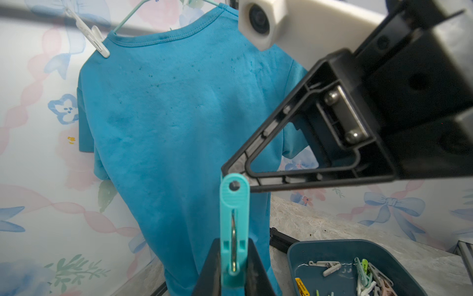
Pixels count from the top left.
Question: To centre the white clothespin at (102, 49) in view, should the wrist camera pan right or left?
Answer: left

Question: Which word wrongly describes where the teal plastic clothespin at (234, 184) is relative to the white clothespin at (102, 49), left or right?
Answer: left

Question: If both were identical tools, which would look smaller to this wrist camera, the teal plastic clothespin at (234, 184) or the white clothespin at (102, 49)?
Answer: the white clothespin

